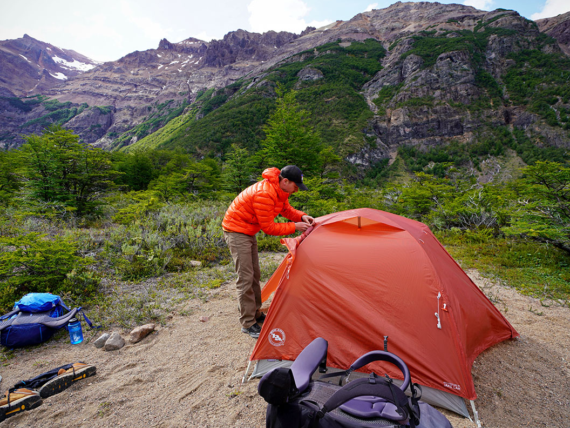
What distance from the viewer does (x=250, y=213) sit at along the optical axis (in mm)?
3699

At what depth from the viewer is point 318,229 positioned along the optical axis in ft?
11.8

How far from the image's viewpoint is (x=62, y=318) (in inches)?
148

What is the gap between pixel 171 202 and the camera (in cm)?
1265

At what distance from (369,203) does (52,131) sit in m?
13.2

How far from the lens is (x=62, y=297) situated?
4558 millimetres

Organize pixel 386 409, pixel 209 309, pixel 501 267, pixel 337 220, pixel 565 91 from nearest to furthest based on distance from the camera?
pixel 386 409, pixel 337 220, pixel 209 309, pixel 501 267, pixel 565 91

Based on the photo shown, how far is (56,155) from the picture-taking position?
359 inches

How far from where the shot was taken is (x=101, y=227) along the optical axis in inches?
348

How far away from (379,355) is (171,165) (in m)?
19.1

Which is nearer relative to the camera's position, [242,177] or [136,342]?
[136,342]

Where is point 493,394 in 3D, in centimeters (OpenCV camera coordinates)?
(229, 198, 267)

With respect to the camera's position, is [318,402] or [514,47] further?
[514,47]

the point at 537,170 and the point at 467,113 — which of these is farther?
the point at 467,113

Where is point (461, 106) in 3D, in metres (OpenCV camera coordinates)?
(42.66, -25.98, 58.90)

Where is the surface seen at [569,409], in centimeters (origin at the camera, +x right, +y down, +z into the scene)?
(288, 198, 245)

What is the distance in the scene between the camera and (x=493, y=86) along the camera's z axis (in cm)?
6100

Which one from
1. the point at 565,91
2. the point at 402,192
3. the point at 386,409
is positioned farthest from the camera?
the point at 565,91

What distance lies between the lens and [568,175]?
567 centimetres

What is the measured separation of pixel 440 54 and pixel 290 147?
254ft

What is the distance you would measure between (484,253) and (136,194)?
1385cm

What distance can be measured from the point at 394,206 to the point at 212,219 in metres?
8.76

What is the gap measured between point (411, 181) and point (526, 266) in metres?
10.1
